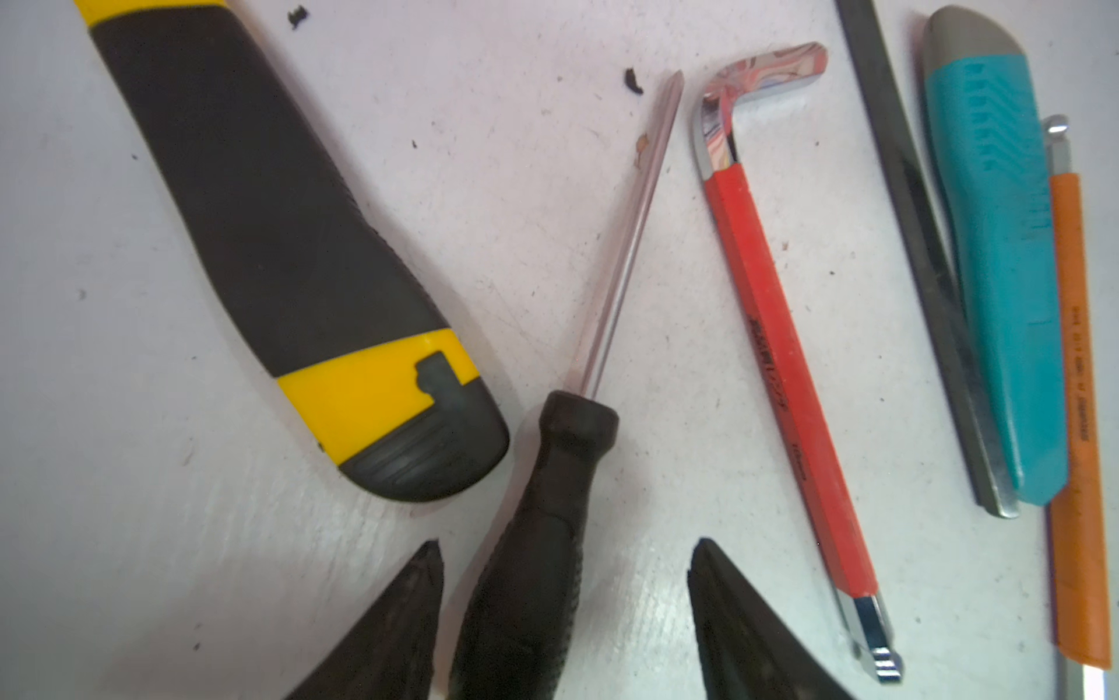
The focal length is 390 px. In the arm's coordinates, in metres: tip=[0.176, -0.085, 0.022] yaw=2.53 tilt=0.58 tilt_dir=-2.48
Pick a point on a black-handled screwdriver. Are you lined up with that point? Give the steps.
Black-handled screwdriver: at (538, 516)
Going straight down, the gripper lands at: (559, 570)
Error right in the picture ~ -0.005 m
Error up in the picture ~ 0.012 m
Picture right, in the arm's axes = (cos(yaw), sin(yaw)) = (cos(2.53), sin(2.53)) = (-0.819, 0.574)
Picture up, in the arm's axes = (-sin(yaw), cos(yaw)) = (-0.574, -0.819)
Move = error right * picture right + error up * picture up = -0.005 * (-0.819, 0.574) + 0.012 * (-0.574, -0.819) = (-0.003, -0.013) m
New position = tip + move = (0.176, -0.085) + (-0.003, -0.013) = (0.173, -0.098) m
Distance to move = sqrt((-0.003)**2 + (-0.013)**2) = 0.013 m
Lined up (within 0.02 m)? 0.013 < 0.02, so yes
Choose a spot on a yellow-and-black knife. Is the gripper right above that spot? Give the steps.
Yellow-and-black knife: at (291, 242)
Going straight down, the gripper lands at: (559, 570)
Error right in the picture ~ -0.062 m
Error up in the picture ~ 0.073 m
Picture right, in the arm's axes = (cos(yaw), sin(yaw)) = (cos(2.53), sin(2.53)) = (-0.819, 0.574)
Picture up, in the arm's axes = (-sin(yaw), cos(yaw)) = (-0.574, -0.819)
Move = error right * picture right + error up * picture up = -0.062 * (-0.819, 0.574) + 0.073 * (-0.574, -0.819) = (0.009, -0.095) m
New position = tip + move = (0.176, -0.085) + (0.009, -0.095) = (0.185, -0.180) m
Distance to move = sqrt(0.009**2 + (-0.095)**2) = 0.095 m
Lined up (within 0.02 m)? 0.095 >= 0.02, so no
